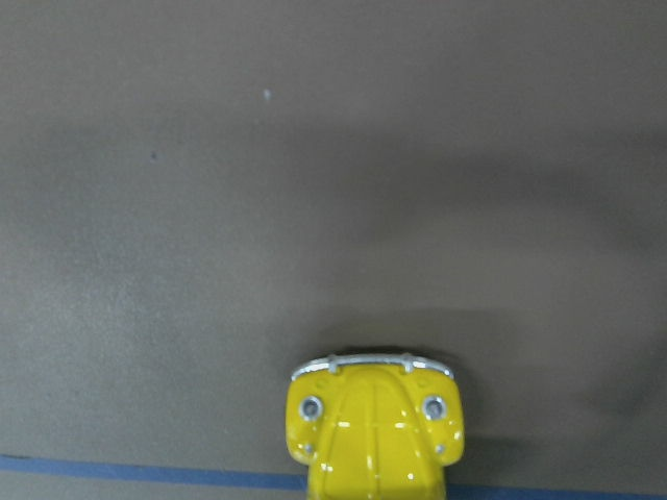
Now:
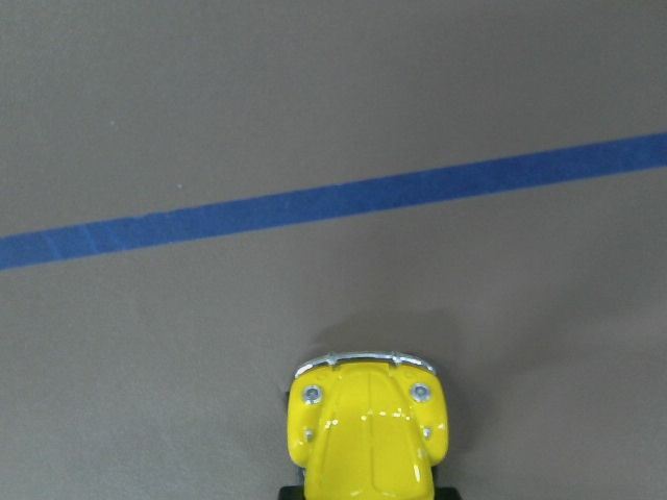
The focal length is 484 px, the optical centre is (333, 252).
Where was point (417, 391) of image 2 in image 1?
moved
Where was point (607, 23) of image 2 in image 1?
out of view
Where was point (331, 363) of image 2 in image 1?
moved
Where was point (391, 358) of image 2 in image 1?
moved
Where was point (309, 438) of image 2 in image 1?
moved
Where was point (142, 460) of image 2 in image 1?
out of view
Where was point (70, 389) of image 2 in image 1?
out of view
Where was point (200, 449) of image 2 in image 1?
out of view
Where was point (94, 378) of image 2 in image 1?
out of view
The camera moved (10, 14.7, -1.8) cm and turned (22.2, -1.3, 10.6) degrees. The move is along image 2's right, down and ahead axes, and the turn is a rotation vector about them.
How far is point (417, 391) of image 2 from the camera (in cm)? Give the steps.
Same point in image 1: it moved, so can't triangulate
Depth ~ 13.8 cm
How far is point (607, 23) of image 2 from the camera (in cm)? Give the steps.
Same point in image 1: out of view, so can't triangulate
Depth ~ 13.9 cm
